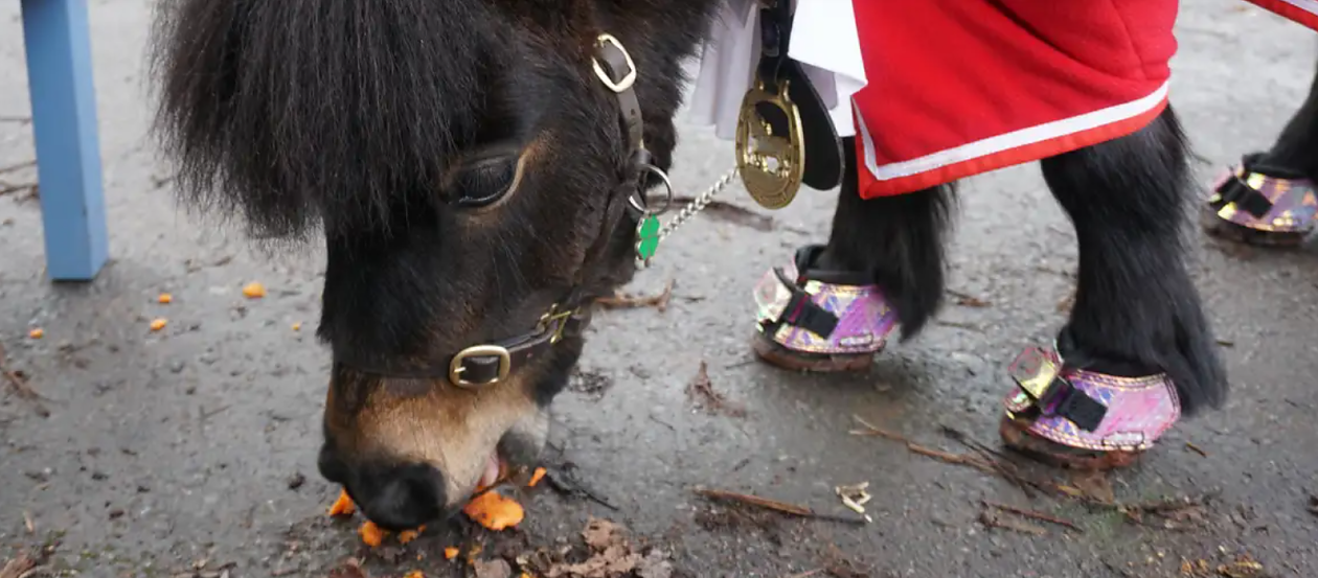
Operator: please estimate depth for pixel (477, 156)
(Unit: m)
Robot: ~0.841 metres
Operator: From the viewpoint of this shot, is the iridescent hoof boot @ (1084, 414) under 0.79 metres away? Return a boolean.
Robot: False
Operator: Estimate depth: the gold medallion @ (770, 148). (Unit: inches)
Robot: ~41.1 inches
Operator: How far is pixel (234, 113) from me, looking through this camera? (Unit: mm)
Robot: ~818 millimetres
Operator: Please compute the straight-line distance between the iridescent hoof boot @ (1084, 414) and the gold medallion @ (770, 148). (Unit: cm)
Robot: ~28.4 centimetres
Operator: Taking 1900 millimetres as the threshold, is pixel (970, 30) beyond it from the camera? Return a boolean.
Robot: False
